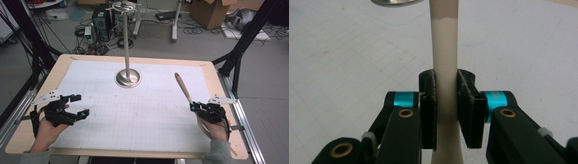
> depth of the wooden spatula at 444,57
A. 4.2 cm
B. 19.6 cm
C. 9.1 cm
D. 42.1 cm
C
> Who's closer to the camera, the surface at 366,90 or the surface at 481,47?
A. the surface at 481,47
B. the surface at 366,90
B
> How far does the camera sit from the surface at 502,156?
A. 6.5 cm
B. 3.9 cm
C. 2.4 cm
D. 1.4 cm
A
> Range to the surface at 476,61?
A. 24.2 cm
B. 13.4 cm
C. 7.4 cm
D. 4.1 cm
A
> How much distance lies between the wooden spatula at 444,57 and the surface at 394,75, point to point?
A. 7.7 cm
B. 15.4 cm
B
